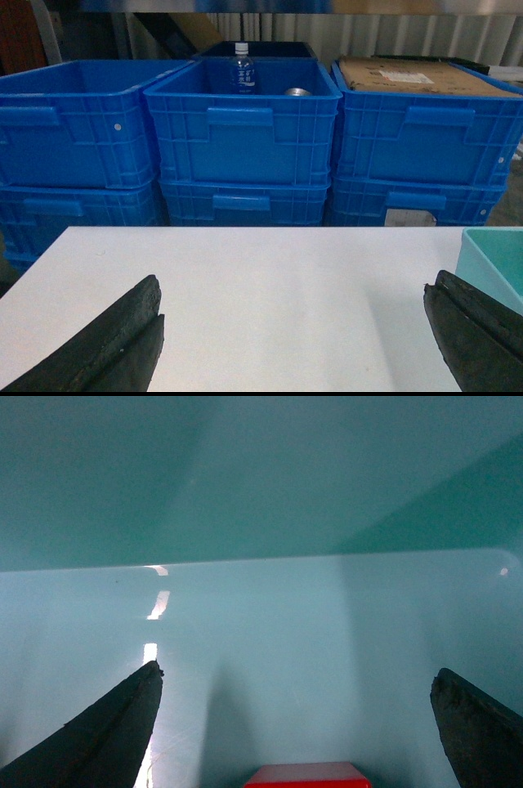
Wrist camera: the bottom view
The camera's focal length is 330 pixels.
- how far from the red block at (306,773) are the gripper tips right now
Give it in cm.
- Around 3 cm to the red block at (306,773).
